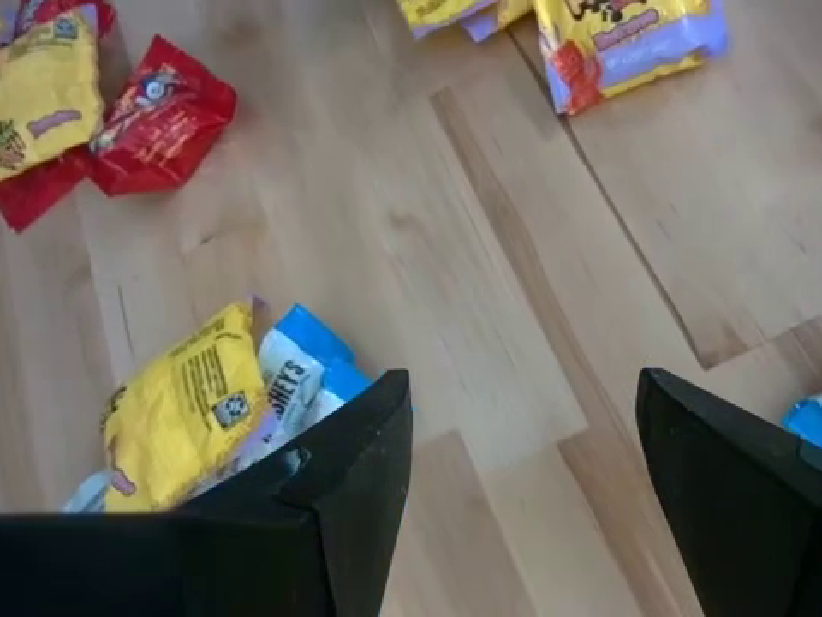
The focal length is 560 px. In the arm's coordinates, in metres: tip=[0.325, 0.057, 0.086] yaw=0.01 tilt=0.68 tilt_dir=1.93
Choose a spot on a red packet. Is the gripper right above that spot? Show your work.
Red packet: pixel (172, 112)
Where the gripper would land: (588, 427)
Offset right in the image ≈ -0.179 m
Offset up in the image ≈ 0.141 m
Image right, in the arm's axes = (cos(yaw), sin(yaw)) = (cos(0.01), sin(0.01)) = (1.000, 0.010)
Image up, in the arm's axes = (-sin(yaw), cos(yaw)) = (-0.010, 1.000)
Move = offset right × image right + offset up × image up = -0.179 × (1.000, 0.010) + 0.141 × (-0.010, 1.000) = (-0.180, 0.139) m
Target = tip + move = (0.325, 0.057) + (-0.180, 0.139) = (0.145, 0.196) m
Distance to move = √((-0.180)² + 0.139²) = 0.227 m
Lined up (within 0.02 m)? 0.227 ≥ 0.02, so no
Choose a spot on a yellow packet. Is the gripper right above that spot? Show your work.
Yellow packet: pixel (187, 410)
Where the gripper would land: (588, 427)
Offset right in the image ≈ -0.135 m
Offset up in the image ≈ 0.004 m
Image right, in the arm's axes = (cos(yaw), sin(yaw)) = (cos(0.01), sin(0.01)) = (1.000, 0.010)
Image up, in the arm's axes = (-sin(yaw), cos(yaw)) = (-0.010, 1.000)
Move = offset right × image right + offset up × image up = -0.135 × (1.000, 0.010) + 0.004 × (-0.010, 1.000) = (-0.135, 0.003) m
Target = tip + move = (0.325, 0.057) + (-0.135, 0.003) = (0.190, 0.060) m
Distance to move = √((-0.135)² + 0.003²) = 0.135 m
Lined up (within 0.02 m)? 0.135 ≥ 0.02, so no
